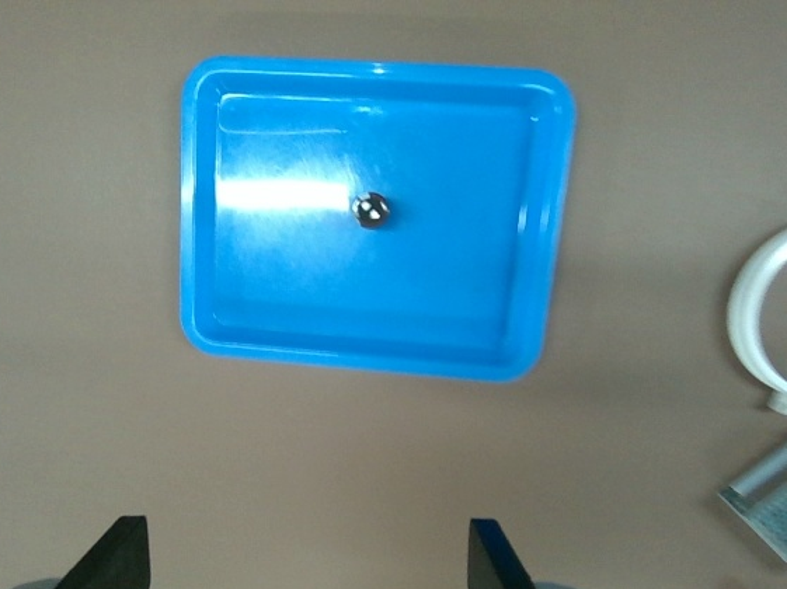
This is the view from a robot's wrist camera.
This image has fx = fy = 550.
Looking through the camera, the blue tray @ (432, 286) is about 20.1 inches away.
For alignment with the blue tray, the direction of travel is right.
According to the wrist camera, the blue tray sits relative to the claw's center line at 3.3 inches up.
